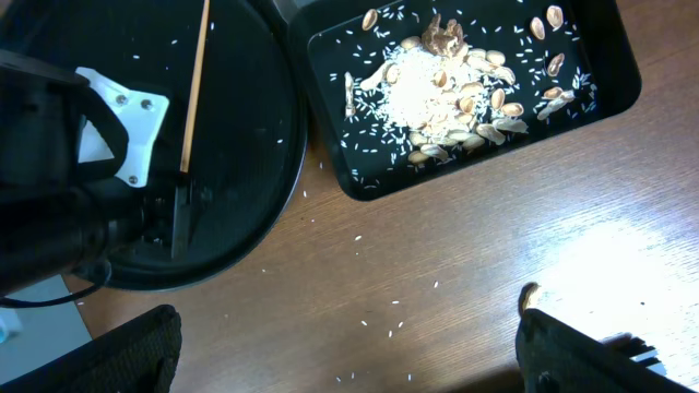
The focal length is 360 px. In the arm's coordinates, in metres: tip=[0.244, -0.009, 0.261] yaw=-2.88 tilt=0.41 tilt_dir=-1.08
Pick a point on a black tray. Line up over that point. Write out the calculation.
Black tray: pixel (597, 54)
Going straight down, the gripper lands at: (373, 222)
Offset right in the image ≈ 0.204 m
Offset up in the image ≈ 0.161 m
Image right, in the arm's axes = (cos(yaw), sin(yaw)) = (cos(-2.88), sin(-2.88)) = (-0.966, -0.259)
Image up, in the arm's axes = (-sin(yaw), cos(yaw)) = (0.259, -0.966)
Move = offset right × image right + offset up × image up = 0.204 × (-0.966, -0.259) + 0.161 × (0.259, -0.966) = (-0.155, -0.208) m
New position = tip + move = (0.244, -0.009) + (-0.155, -0.208) = (0.089, -0.217) m
Distance to move = √((-0.155)² + (-0.208)²) = 0.259 m
Lined up before the move (within 0.02 m)? 0.259 ≥ 0.02, so no
